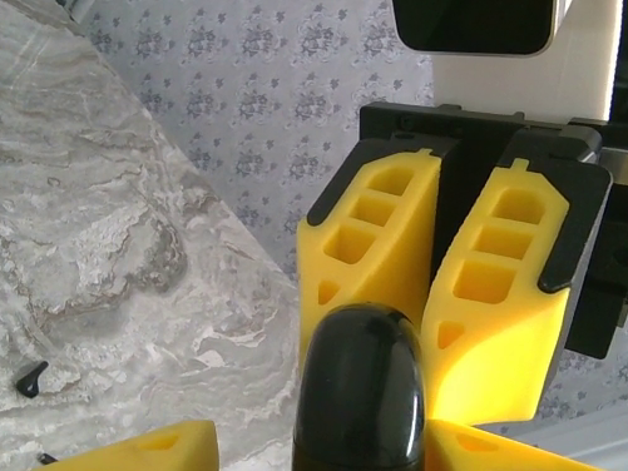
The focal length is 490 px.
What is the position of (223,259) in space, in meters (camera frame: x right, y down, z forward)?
(-0.113, 0.031, 0.616)

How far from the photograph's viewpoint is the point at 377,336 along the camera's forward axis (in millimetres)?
79

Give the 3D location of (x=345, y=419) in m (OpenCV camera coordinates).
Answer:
(0.005, 0.027, 0.071)

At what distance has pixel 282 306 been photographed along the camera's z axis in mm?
654

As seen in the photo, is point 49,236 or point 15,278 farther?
point 49,236

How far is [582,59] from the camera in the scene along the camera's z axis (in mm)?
139

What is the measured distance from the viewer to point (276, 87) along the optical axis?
712 mm

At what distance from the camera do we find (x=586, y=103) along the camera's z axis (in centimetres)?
14.6

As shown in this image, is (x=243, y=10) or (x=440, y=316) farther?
(x=243, y=10)

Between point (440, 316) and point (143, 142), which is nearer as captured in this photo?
point (440, 316)

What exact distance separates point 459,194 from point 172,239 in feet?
1.515

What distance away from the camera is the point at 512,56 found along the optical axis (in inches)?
5.28

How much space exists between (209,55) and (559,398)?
736 millimetres

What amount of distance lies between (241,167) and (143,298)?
335mm

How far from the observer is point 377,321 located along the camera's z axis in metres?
0.082

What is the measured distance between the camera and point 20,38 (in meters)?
0.577

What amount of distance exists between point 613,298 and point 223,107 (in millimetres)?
673

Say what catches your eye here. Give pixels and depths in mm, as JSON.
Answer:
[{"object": "black charging case", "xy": [357, 436], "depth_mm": 69}]
